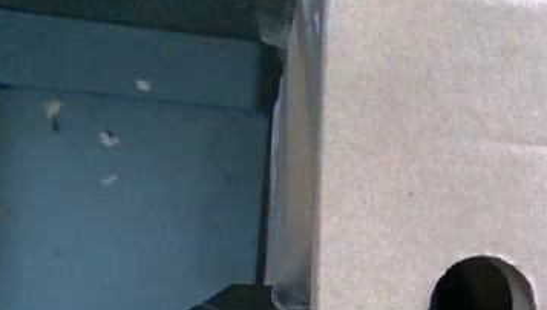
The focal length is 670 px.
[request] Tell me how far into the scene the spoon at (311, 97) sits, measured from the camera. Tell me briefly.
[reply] There isn't a spoon in this view.
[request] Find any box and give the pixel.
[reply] (445, 169)
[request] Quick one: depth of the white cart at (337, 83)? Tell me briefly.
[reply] I can't spot any white cart.
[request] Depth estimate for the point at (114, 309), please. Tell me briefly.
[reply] Around 436 millimetres.
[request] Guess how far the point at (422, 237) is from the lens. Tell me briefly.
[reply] 114 millimetres or so.
